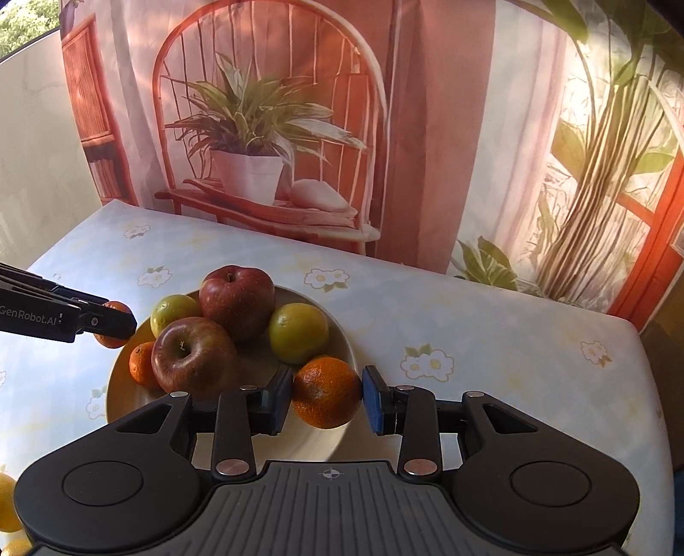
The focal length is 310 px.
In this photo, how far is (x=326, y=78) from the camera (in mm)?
323

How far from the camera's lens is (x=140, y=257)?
367 mm

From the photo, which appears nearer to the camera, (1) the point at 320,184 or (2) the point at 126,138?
(1) the point at 320,184

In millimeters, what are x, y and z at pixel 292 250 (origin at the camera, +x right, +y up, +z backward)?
(-41, 56, -374)

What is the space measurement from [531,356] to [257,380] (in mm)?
247

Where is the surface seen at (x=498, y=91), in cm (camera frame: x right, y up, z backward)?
(19.2, 23.2, -26.4)

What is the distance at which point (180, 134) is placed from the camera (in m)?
0.460

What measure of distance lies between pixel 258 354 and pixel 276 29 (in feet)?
1.246

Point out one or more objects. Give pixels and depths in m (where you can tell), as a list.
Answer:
- yellow citrus fruit (7, 501)
- orange (326, 389): 0.133 m

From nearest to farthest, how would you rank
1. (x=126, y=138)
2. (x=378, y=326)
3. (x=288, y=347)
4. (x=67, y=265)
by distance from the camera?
(x=288, y=347)
(x=378, y=326)
(x=67, y=265)
(x=126, y=138)

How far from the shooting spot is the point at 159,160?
20.52 inches

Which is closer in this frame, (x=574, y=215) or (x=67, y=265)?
(x=574, y=215)

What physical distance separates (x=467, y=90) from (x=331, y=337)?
0.310 metres

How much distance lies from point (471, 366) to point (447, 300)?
8.2cm

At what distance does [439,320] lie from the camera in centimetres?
29.0

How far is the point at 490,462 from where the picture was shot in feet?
0.177

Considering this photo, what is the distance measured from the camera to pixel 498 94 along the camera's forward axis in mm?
268

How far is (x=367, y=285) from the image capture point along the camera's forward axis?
12.83 inches
